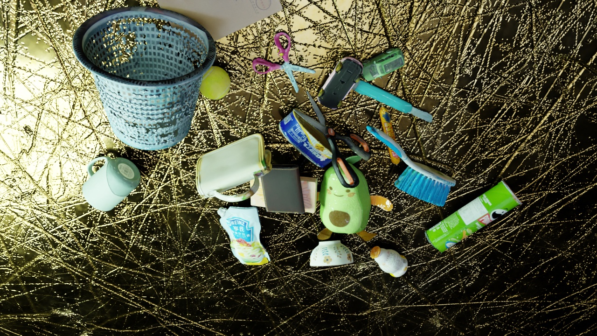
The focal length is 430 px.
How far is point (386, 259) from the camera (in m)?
1.129
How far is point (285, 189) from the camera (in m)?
0.967
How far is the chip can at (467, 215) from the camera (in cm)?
108.9
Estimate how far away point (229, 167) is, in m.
0.881
